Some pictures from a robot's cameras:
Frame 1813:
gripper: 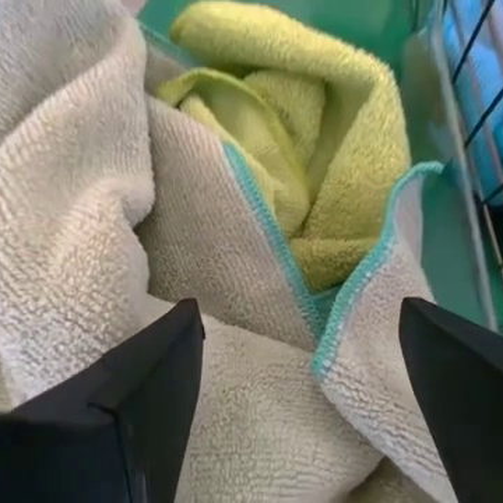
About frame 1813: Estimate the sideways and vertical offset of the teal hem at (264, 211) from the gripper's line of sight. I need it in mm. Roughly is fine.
left by 7 / up by 12
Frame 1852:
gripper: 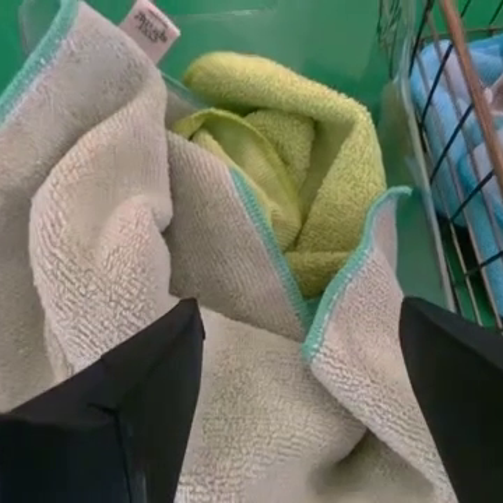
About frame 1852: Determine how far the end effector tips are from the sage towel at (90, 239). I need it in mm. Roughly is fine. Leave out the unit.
83
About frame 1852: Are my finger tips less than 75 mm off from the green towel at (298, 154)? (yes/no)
no
